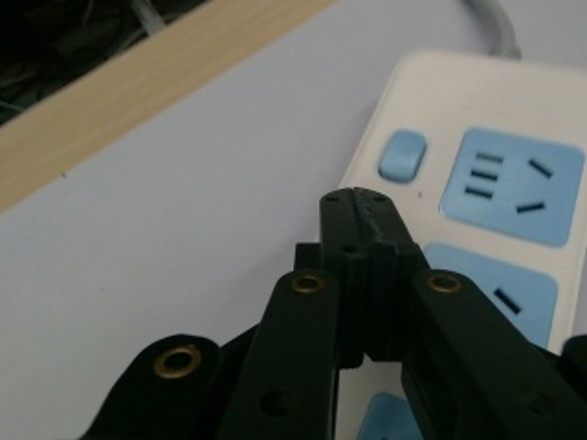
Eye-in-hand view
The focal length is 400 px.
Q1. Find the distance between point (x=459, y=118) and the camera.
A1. 12.8 cm

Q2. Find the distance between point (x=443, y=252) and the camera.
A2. 10.8 cm

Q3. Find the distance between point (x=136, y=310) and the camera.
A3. 15.8 cm

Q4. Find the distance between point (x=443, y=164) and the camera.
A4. 12.1 cm

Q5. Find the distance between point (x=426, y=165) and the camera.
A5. 12.3 cm

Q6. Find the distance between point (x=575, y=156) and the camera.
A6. 11.1 cm

